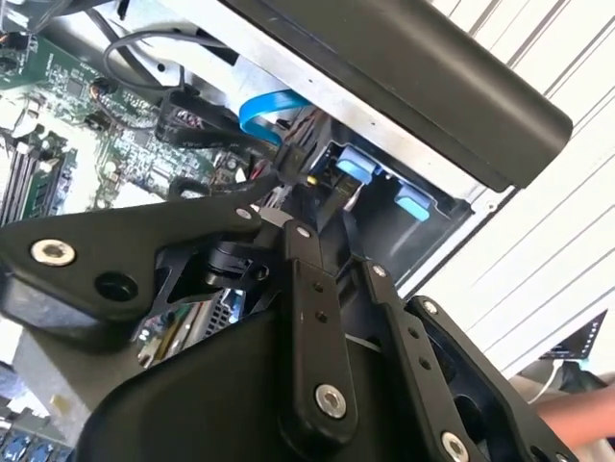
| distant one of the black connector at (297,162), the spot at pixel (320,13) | The black connector at (297,162). |
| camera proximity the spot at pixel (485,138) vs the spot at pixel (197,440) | The spot at pixel (197,440). |
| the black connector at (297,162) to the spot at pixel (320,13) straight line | 52 millimetres. |
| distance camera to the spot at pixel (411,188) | 172 millimetres. |
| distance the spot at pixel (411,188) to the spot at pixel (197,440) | 141 millimetres. |
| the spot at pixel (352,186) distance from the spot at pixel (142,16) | 138 millimetres. |
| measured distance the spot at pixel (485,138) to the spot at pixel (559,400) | 630 millimetres. |
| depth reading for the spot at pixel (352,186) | 177 millimetres. |
